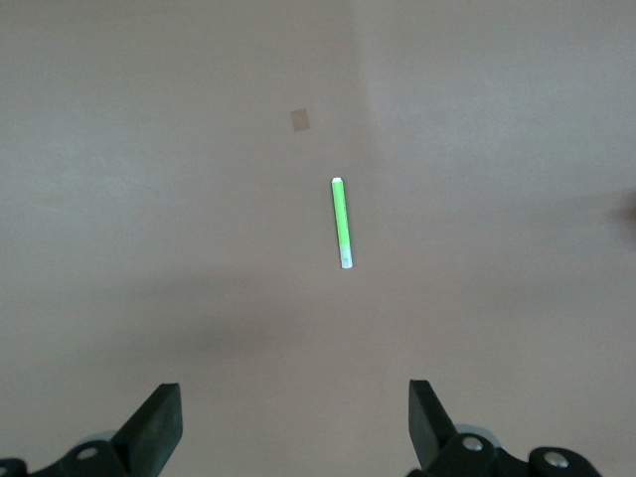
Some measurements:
- I need to line up with the green pen located at (336, 183). How far sideways? Tell me briefly.
- Best guess: 3.2 cm to the right.
- In the gripper's own coordinates, how far up or down is the green pen located at (336, 183) from its approach axis? Tell me briefly.
- That's 11.3 cm up, gripper frame.
- The green pen located at (336, 183) — how far ahead of the fingertips along the approach axis? Tell me briefly.
- Something like 40.3 cm.
